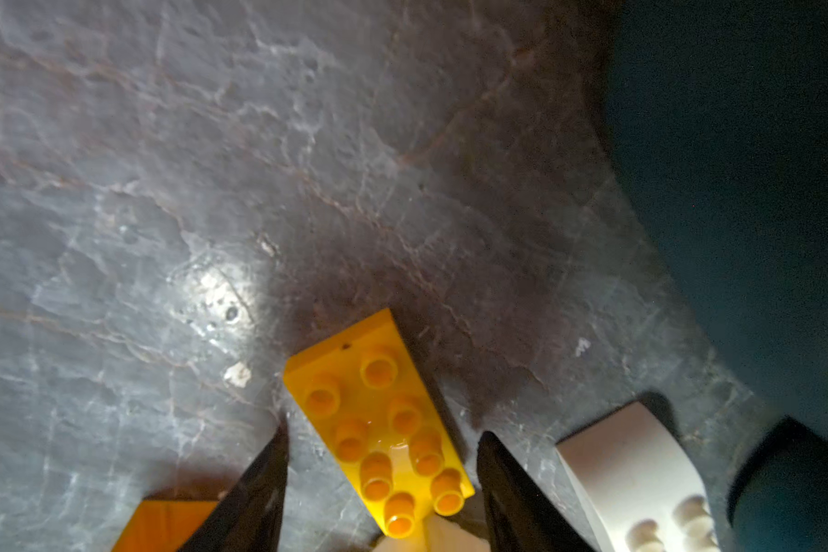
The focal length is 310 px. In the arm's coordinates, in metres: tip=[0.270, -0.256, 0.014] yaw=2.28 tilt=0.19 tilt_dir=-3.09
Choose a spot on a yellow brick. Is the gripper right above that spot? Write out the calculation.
Yellow brick: pixel (354, 384)
Spot straight below the gripper: (380, 453)
Gap right in the picture: about -0.008 m
Gap up in the picture: about 0.026 m
Picture right, in the arm's axes = (cos(yaw), sin(yaw)) = (cos(2.28), sin(2.28)) = (-0.651, 0.759)
Picture up, in the arm's axes = (-sin(yaw), cos(yaw)) = (-0.759, -0.651)
Move = gap right * picture right + gap up * picture up = -0.008 * (-0.651, 0.759) + 0.026 * (-0.759, -0.651) = (-0.015, -0.023) m
Goal = tip + move = (0.270, -0.256) + (-0.015, -0.023) = (0.255, -0.279) m
Distance to move = sqrt((-0.015)^2 + (-0.023)^2) = 0.027 m
Lined up (within 0.02 m)? 0.027 >= 0.02, so no
